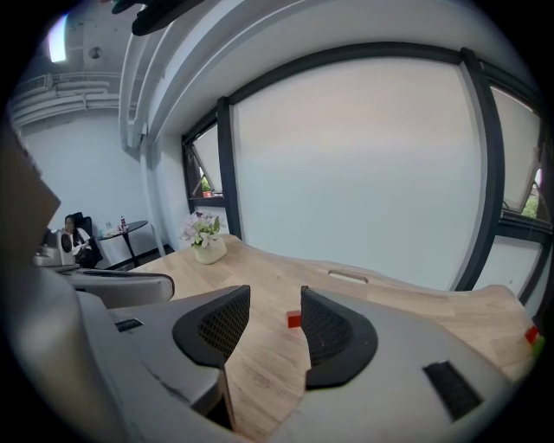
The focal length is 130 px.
distance from camera to the flower vase at (209, 252)?
Answer: ~17.0 inches.
Compute the depth of the red block at (294, 321) in camera coordinates.
Answer: ~8.2 inches.
Which of point (293, 106) and point (182, 297) is at the greater distance from the camera?
Answer: Point (293, 106).
Estimate how far from the lens point (389, 178) is.
Answer: ~18.8 inches.
whats closer to the camera point (157, 241) or point (248, 201)
Answer: Point (248, 201).
What's the depth to point (285, 328)?
Answer: ~8.4 inches.
depth from camera for point (179, 134)
Answer: ~47.6 inches.
